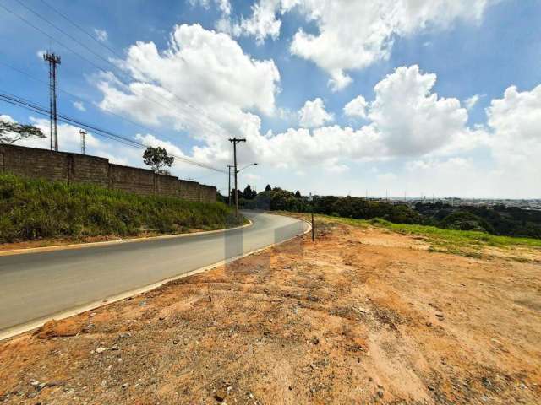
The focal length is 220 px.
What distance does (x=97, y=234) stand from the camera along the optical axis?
439 inches

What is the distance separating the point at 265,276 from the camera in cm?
585

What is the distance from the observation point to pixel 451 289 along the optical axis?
5246 mm

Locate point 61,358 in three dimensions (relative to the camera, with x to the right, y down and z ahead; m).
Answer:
(-2.52, 1.88, 2.63)

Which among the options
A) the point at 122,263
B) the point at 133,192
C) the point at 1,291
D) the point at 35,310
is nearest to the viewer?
the point at 35,310

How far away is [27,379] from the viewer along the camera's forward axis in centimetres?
229

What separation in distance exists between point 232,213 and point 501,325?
25419mm

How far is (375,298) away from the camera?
462 cm

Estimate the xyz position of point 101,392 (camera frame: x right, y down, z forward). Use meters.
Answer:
(-1.65, 1.86, 2.13)

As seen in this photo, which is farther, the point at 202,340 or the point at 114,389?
the point at 202,340

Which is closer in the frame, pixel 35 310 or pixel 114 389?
pixel 114 389

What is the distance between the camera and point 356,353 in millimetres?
2852

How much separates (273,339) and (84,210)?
1334 cm

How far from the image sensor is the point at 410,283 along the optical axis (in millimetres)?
5570

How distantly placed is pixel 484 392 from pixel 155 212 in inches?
680

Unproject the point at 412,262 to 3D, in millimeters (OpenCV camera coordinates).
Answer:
(5001, 2135, 7715)

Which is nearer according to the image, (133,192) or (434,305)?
(434,305)

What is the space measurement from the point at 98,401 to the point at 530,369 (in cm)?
491

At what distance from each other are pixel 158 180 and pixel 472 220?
47537 mm

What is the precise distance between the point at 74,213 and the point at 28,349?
11028mm

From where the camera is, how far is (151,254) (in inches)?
329

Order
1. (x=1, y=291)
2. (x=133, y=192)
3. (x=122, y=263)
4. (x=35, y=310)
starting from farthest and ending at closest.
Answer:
(x=133, y=192), (x=122, y=263), (x=1, y=291), (x=35, y=310)

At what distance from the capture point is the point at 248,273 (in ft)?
19.9
